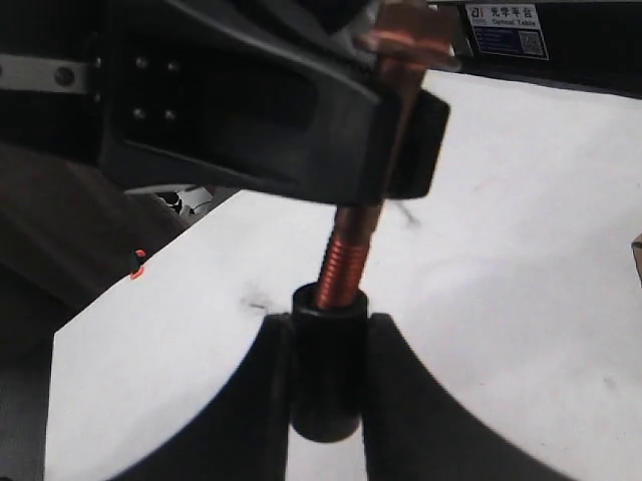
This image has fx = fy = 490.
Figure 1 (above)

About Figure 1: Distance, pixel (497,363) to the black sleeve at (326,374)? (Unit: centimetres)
around 22.4 centimeters
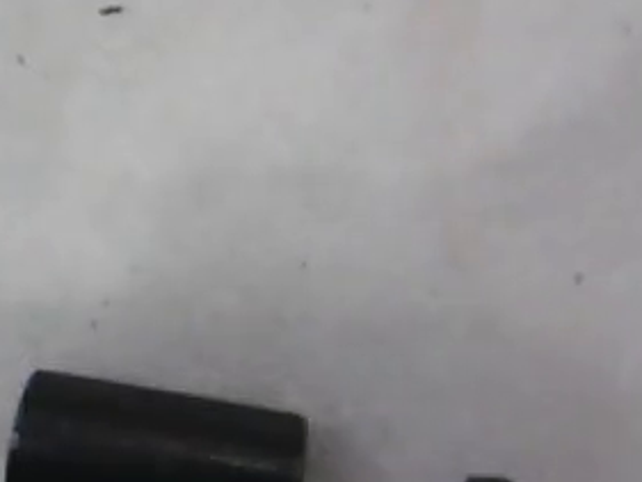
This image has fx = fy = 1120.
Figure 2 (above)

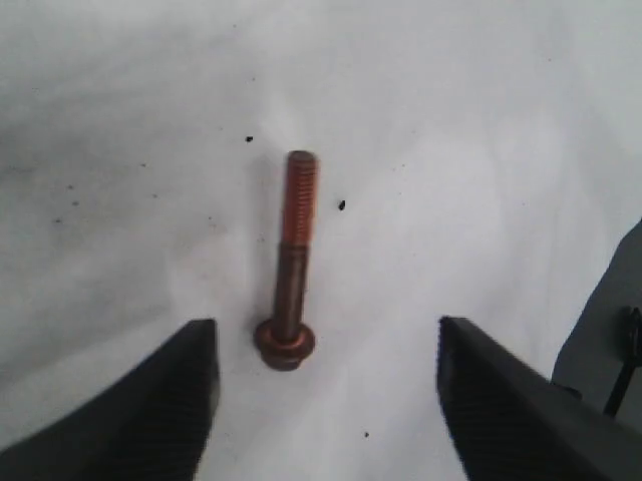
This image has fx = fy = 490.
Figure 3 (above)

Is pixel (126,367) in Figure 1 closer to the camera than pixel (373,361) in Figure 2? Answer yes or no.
no
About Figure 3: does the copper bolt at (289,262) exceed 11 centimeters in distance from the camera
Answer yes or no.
yes
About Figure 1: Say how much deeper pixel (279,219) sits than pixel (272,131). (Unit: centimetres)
around 43.7 centimeters
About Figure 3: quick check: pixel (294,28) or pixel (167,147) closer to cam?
pixel (167,147)
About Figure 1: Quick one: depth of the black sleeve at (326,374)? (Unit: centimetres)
around 10.7 centimeters
